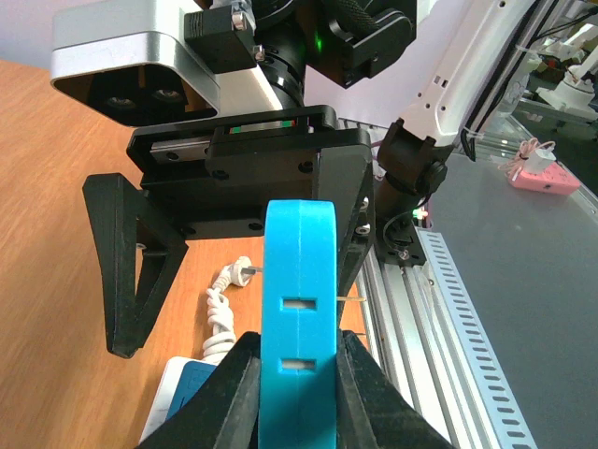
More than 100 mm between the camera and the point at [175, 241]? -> Yes
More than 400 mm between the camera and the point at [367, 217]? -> No
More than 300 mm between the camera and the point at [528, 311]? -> Yes
